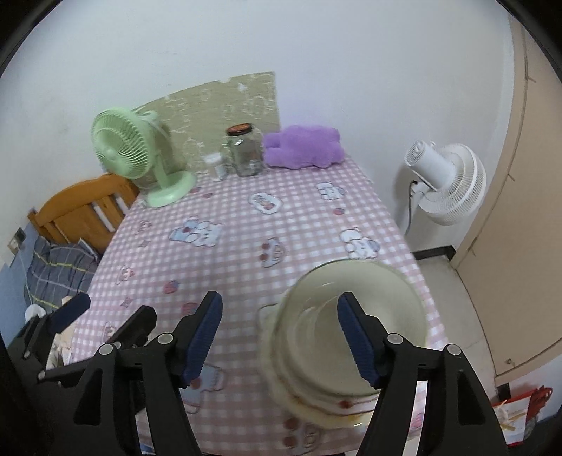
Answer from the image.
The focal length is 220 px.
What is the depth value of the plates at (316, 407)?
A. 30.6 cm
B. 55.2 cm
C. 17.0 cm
C
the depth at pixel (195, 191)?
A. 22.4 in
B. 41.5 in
A
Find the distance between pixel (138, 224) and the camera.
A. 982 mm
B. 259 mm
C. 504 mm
C
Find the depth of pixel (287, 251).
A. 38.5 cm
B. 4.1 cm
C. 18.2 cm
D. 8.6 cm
A
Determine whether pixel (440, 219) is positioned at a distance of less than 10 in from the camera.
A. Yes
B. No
B
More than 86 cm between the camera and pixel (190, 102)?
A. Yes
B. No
B
